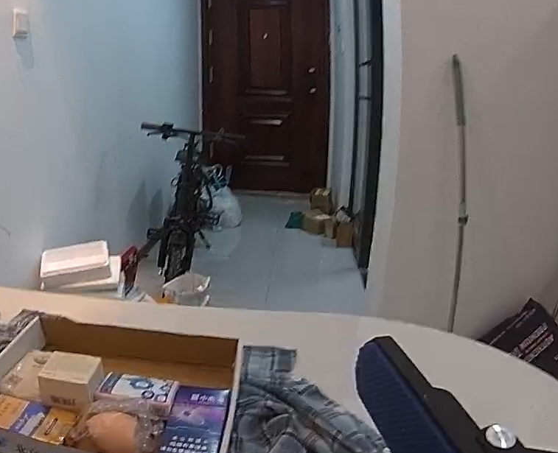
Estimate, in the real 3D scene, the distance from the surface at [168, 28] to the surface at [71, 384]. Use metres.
Approximately 3.055 m.

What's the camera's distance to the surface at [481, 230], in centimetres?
Maybe 157.8 cm.

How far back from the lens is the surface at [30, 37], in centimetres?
Maybe 128.2 cm.

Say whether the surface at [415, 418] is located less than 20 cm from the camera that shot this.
yes

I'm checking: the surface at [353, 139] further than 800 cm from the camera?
no

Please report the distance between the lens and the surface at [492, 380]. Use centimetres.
Somewhere near 49.9 cm.

